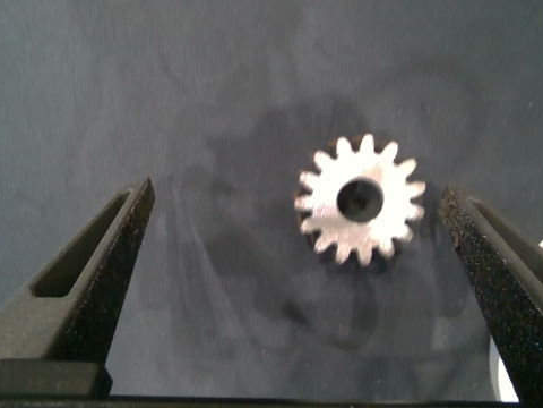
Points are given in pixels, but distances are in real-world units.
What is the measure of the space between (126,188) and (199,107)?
0.047 meters

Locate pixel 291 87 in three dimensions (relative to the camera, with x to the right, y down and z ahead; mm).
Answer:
(8, -44, 141)

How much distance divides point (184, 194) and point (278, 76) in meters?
0.059

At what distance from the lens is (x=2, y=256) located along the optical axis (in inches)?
6.03

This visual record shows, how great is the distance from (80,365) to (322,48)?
4.98 inches

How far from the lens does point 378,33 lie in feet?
0.450

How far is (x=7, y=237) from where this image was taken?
0.498 feet

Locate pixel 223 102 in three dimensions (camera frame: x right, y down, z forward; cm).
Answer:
(-1.9, -3.9, 14.2)

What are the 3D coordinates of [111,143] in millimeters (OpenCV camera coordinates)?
(-64, -24, 145)

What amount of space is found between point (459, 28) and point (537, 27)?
2.9 centimetres

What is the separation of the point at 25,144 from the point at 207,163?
2.94 inches

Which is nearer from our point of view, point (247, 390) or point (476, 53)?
point (476, 53)

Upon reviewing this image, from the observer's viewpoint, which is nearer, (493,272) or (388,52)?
(493,272)

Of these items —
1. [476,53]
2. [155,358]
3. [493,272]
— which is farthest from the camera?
[155,358]

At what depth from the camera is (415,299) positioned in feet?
0.502

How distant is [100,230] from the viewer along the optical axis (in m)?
0.096

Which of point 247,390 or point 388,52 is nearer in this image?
point 388,52

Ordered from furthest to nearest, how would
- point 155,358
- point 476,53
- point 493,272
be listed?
1. point 155,358
2. point 476,53
3. point 493,272

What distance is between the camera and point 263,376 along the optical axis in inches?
6.27

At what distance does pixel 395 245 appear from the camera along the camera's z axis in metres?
0.149

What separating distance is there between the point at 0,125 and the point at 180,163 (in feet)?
0.245

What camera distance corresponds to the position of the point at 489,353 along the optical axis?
0.156 m

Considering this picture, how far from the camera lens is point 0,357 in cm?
6.2
